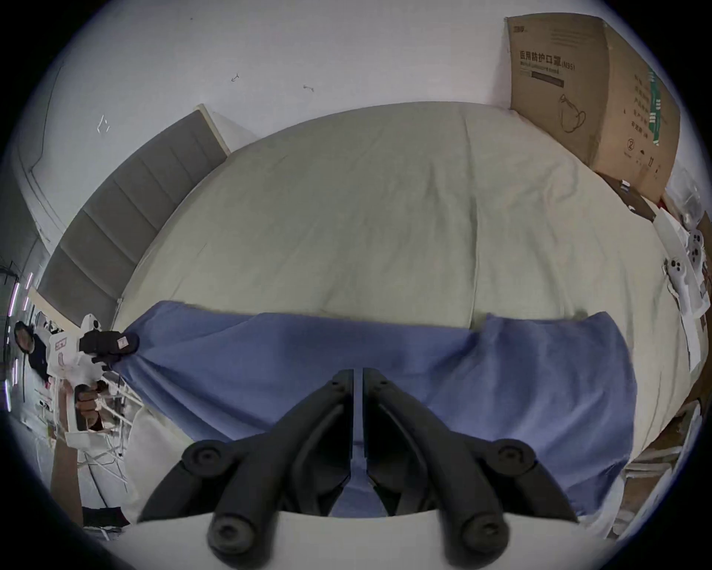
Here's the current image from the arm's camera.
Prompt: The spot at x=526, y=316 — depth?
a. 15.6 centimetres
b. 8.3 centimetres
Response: a.

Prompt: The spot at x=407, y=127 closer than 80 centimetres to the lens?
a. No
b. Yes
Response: b.

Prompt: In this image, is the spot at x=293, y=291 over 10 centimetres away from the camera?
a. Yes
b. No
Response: a.

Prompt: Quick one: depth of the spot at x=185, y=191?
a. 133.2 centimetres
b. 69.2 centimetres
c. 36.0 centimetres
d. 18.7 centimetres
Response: b.

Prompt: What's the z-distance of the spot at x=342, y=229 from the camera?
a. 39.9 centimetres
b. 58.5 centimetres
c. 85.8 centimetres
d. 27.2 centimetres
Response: d.

